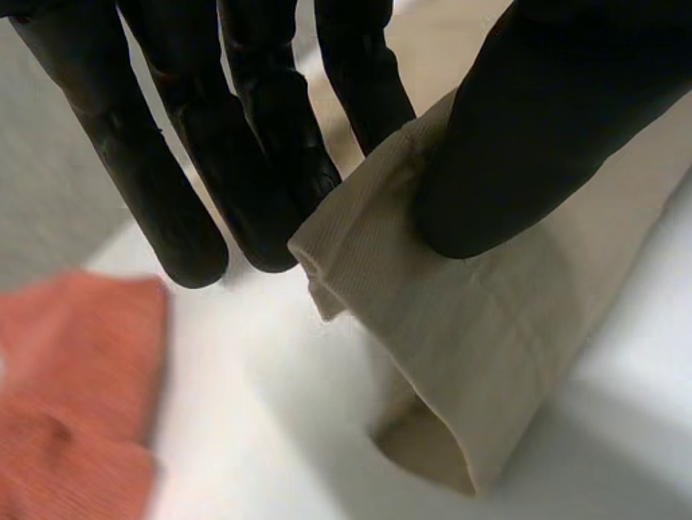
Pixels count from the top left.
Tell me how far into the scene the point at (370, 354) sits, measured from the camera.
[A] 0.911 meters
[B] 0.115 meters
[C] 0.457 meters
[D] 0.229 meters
[D]
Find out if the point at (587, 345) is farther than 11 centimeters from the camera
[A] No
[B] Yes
[B]
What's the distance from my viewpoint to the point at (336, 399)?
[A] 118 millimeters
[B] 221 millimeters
[B]
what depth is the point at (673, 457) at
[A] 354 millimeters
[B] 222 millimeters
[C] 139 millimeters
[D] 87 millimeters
[C]
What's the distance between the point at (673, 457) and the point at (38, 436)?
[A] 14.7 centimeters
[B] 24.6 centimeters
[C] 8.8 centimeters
[B]
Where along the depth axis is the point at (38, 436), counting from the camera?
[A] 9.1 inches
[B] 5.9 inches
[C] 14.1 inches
[A]
